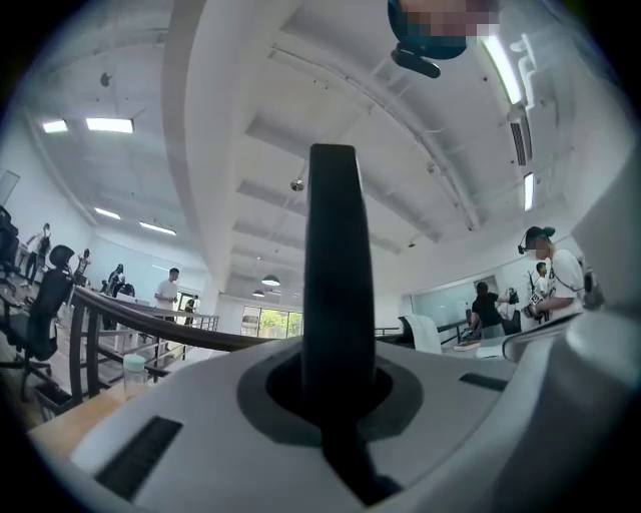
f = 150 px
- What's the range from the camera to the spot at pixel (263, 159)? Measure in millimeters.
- 2402 millimeters, roughly.
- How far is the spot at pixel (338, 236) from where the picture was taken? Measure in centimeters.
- The depth is 6.7 centimeters.
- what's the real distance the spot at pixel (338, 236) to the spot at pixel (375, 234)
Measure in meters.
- Approximately 4.609 meters.
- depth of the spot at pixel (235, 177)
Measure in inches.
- Depth: 107.2 inches.
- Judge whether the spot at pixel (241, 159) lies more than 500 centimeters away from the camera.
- no
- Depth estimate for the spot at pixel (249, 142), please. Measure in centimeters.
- About 204.1 centimeters.
